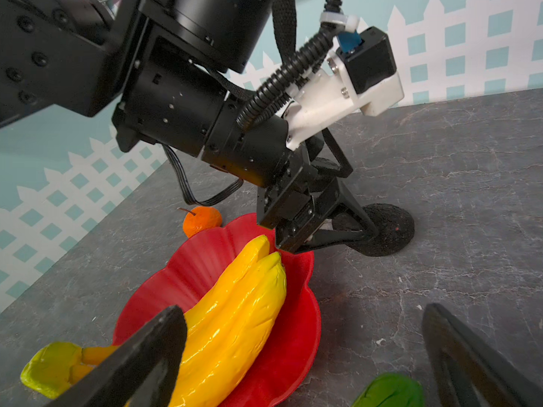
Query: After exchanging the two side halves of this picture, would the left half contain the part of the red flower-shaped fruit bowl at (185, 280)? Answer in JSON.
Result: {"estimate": "no"}
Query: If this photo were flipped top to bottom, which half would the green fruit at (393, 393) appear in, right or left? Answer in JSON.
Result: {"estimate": "right"}
